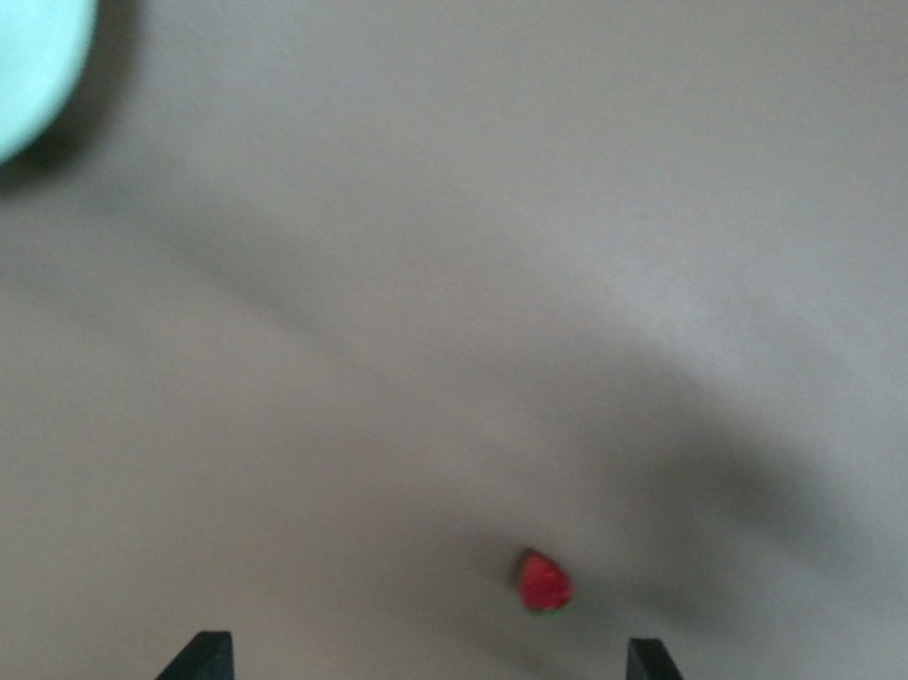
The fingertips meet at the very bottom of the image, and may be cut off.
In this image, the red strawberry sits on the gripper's right.
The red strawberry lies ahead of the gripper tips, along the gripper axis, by 0.225m.
